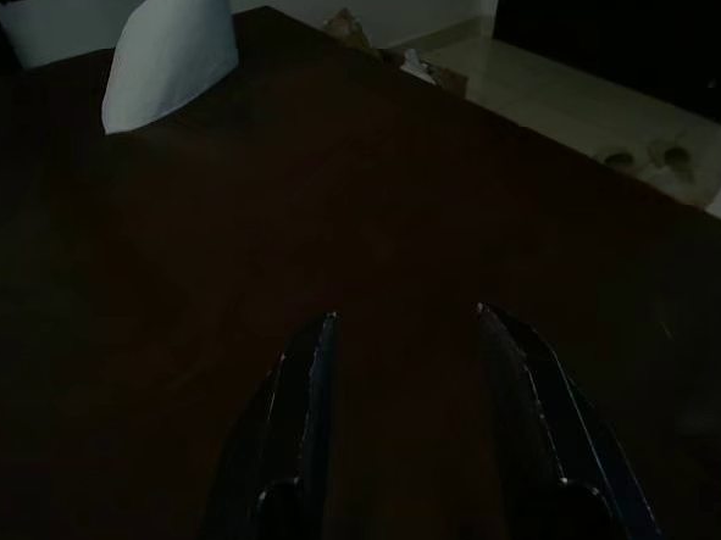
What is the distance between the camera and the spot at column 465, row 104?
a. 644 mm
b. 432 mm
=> b
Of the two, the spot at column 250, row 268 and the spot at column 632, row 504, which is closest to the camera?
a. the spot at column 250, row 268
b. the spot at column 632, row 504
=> b
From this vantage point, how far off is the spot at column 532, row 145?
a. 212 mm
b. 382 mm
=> b
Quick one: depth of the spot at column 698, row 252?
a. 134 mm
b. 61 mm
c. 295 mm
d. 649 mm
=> c
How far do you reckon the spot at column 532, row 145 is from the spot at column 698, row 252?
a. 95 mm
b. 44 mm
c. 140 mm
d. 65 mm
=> c
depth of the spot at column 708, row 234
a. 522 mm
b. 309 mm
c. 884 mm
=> b
